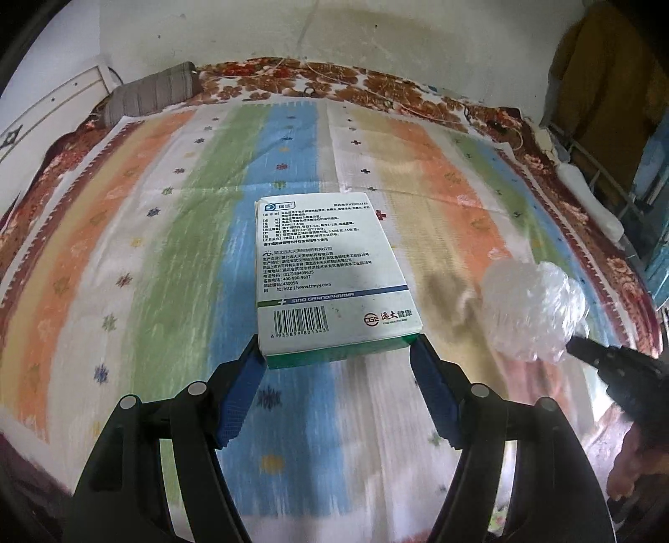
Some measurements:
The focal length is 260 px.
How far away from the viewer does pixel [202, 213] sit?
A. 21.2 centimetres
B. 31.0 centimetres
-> B
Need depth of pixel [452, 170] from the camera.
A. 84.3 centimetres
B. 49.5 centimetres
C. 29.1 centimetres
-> B
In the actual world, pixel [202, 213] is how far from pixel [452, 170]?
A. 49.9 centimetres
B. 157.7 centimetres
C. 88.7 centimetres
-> A
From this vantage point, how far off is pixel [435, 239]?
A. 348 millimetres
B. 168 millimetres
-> A
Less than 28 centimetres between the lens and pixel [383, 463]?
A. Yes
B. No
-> A
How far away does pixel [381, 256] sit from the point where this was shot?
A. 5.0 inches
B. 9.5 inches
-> A
